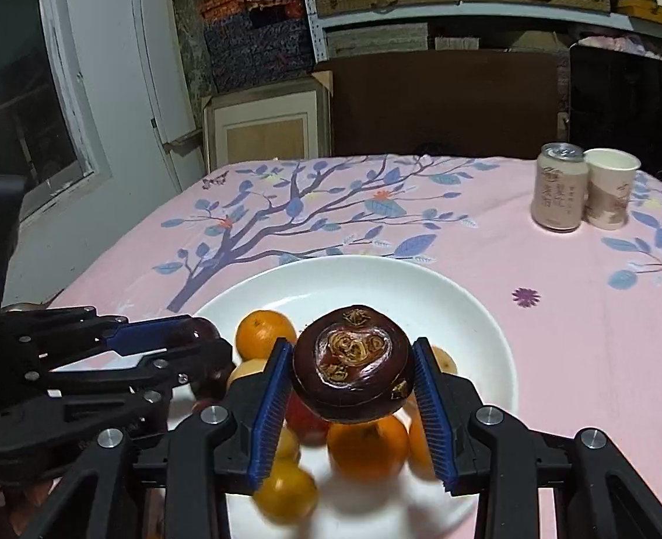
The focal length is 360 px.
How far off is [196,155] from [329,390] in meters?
1.734

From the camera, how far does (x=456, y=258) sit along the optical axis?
1.158 feet

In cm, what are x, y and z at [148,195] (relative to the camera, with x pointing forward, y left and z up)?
(140.3, 80.1, 31.4)

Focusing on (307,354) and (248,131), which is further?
(248,131)

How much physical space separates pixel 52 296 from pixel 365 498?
1.383 meters

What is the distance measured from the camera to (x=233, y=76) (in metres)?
1.479

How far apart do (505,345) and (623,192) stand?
0.267 m

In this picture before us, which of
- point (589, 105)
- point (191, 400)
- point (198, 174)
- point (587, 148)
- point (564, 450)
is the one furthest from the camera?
point (198, 174)

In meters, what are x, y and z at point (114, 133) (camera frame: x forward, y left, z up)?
(1.189, 0.886, 0.536)

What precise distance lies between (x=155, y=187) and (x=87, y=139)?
0.391 m

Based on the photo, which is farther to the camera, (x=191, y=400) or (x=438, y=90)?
(x=438, y=90)

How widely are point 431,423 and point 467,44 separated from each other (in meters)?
1.319

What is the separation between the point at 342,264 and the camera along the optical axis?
12.75 inches

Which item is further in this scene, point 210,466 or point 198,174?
point 198,174

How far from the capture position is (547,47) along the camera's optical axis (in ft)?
2.963

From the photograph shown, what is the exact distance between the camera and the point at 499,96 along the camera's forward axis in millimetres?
1019

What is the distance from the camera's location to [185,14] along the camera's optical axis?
1265 mm

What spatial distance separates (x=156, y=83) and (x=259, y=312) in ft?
4.912

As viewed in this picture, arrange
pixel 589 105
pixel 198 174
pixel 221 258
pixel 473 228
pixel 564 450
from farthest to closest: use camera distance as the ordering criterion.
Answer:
pixel 198 174 > pixel 589 105 > pixel 221 258 > pixel 473 228 > pixel 564 450

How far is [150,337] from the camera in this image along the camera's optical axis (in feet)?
0.609

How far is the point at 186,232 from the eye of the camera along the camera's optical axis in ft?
1.667

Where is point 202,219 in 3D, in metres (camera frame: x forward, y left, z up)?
(0.530, 0.201, 0.075)

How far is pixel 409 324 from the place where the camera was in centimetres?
28.3
